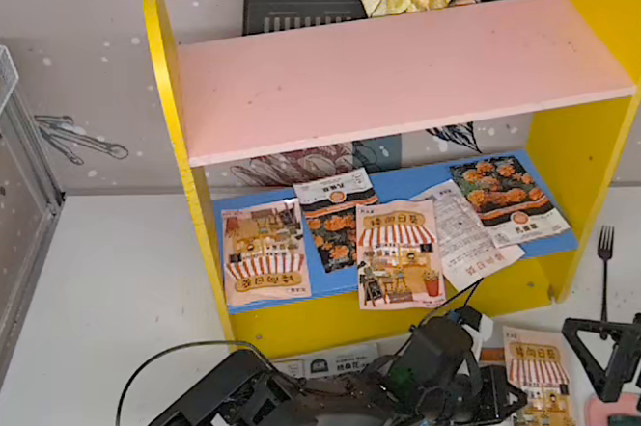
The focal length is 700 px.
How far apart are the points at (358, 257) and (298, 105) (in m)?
0.260
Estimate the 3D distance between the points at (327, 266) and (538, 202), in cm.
32.2
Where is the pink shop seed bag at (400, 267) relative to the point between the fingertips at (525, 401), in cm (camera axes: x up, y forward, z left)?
17.3, 3.1, 16.1
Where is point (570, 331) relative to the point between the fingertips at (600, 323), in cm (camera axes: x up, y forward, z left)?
-0.3, -3.5, 3.9
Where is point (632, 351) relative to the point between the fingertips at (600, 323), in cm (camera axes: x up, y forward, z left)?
-1.0, -10.3, 1.2
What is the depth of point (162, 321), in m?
1.072
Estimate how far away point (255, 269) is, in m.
0.936
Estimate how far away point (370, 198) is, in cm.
102.5
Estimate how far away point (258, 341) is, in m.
1.024
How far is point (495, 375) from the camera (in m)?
0.832
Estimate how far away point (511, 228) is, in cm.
97.5
